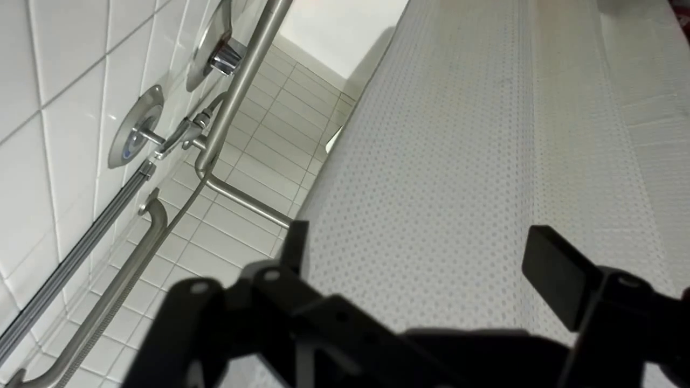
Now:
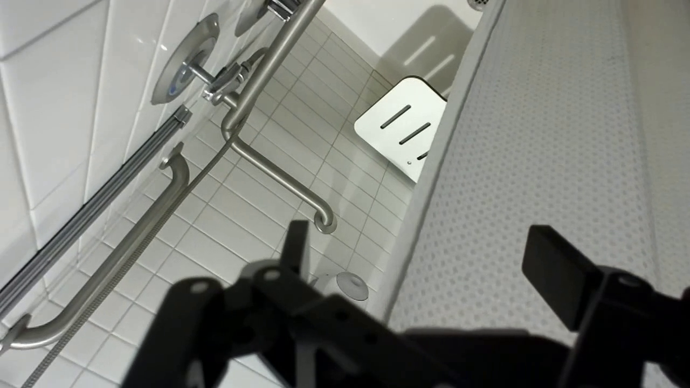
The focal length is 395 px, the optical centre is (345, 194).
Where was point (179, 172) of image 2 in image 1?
[157, 216]
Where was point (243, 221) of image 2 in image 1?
[226, 253]
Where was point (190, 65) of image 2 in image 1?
[140, 130]
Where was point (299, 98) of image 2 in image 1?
[270, 129]
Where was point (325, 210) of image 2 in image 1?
hidden
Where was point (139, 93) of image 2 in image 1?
[93, 164]
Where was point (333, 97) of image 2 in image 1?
[304, 124]
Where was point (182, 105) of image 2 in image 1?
[146, 160]
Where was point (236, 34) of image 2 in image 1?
[188, 90]
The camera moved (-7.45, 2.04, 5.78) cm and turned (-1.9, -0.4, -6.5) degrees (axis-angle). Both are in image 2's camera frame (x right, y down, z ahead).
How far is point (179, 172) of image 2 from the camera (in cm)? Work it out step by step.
Match in image 1: (157, 216)
Lens distortion: small
Without the rotation = (157, 216) rotated by (1.9, 0.4, 6.5) degrees = (160, 182)
Parallax in x = 160 - 179 = -19 px
Pixels from centre = 160 - 345 = -185 px
Depth = (focal length · move right - pixels from centre · move ahead) / parallax = (395 · (-7.45) - (-185) · 5.78) / (-19) = (-2942.75 - (-1069.3)) / (-19) = -1873.45 / (-19) = 98.6 cm
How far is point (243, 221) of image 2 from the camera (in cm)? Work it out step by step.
Match in image 1: (226, 253)
Lens distortion: small
Without the rotation = (226, 253) rotated by (1.9, 0.4, 6.5) degrees = (224, 226)
Parallax in x = 224 - 243 = -19 px
Pixels from centre = 224 - 345 = -121 px
Depth = (focal length · move right - pixels from centre · move ahead) / parallax = (395 · (-7.45) - (-121) · 5.78) / (-19) = (-2942.75 - (-699.38)) / (-19) = -2243.37 / (-19) = 118.1 cm
